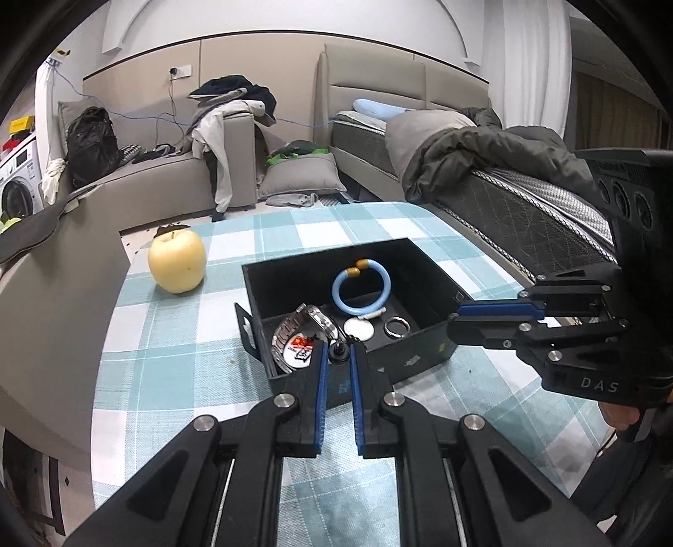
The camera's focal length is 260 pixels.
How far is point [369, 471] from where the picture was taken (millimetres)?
154mm.

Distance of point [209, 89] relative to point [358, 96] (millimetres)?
1052mm.

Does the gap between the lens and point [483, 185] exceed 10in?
Yep.

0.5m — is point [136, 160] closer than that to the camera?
Nope.

